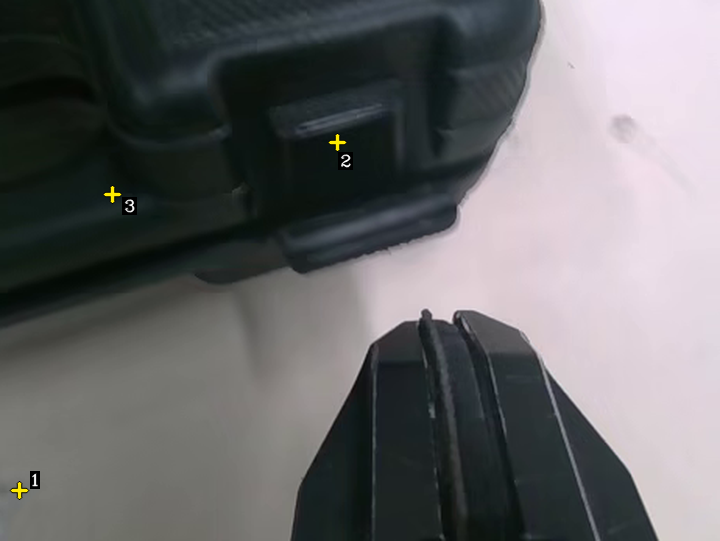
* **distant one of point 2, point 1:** point 1
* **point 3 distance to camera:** 8.6 centimeters
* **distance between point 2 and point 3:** 3.1 centimeters
